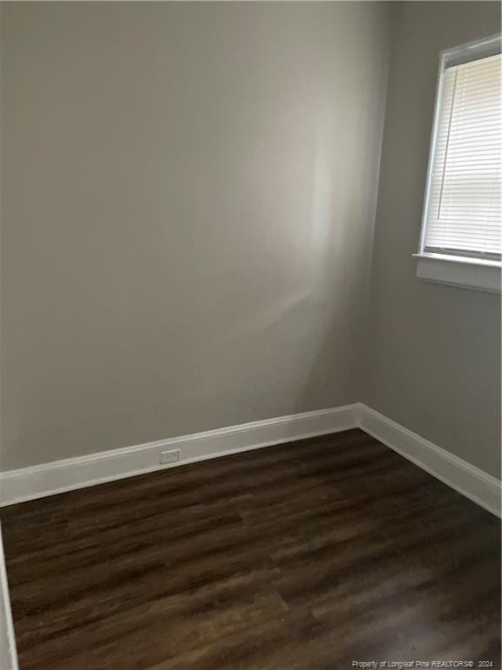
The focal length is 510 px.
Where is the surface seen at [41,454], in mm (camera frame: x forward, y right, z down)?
(2357, -967, 553)

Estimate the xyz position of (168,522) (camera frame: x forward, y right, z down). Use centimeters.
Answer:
(223, -36, 82)

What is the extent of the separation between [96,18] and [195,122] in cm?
55

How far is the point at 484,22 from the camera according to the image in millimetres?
2199

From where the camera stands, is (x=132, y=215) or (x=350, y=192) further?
(x=350, y=192)

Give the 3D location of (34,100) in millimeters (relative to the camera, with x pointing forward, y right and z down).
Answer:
(2002, -849, -917)

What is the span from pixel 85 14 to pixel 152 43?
28 centimetres

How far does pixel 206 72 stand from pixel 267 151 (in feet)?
1.48

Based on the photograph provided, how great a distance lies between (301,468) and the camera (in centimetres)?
268

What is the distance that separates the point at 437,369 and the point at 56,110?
2115 mm

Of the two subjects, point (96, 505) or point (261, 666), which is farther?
point (96, 505)

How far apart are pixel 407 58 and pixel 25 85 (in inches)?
72.3

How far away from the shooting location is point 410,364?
110 inches

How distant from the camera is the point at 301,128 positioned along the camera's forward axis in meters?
2.57

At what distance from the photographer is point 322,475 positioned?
8.64 ft

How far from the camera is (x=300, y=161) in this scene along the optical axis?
261cm

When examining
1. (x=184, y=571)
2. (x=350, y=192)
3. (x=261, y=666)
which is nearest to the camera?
(x=261, y=666)

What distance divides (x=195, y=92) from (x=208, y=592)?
206 cm

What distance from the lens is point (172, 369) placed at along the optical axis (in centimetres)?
256

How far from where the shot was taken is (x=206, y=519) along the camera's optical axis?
7.40 ft

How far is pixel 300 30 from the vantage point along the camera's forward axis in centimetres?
245

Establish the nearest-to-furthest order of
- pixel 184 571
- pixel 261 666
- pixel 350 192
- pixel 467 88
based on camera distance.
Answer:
pixel 261 666 → pixel 184 571 → pixel 467 88 → pixel 350 192

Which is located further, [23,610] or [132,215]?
[132,215]
